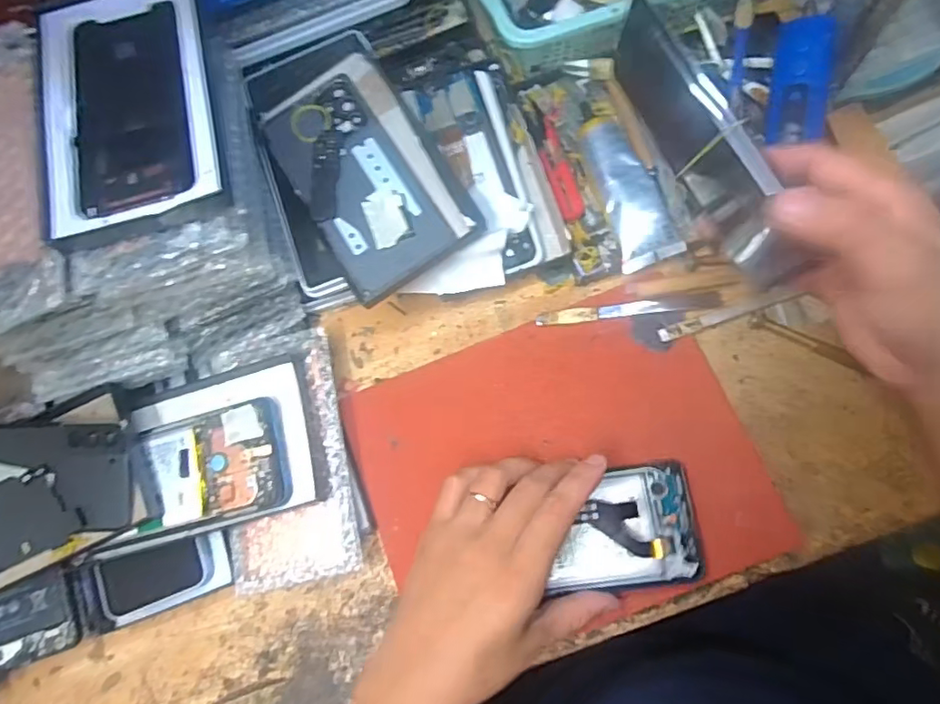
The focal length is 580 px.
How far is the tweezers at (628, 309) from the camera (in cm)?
42.1
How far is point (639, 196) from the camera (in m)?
0.413
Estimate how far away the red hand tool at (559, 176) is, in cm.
44.3
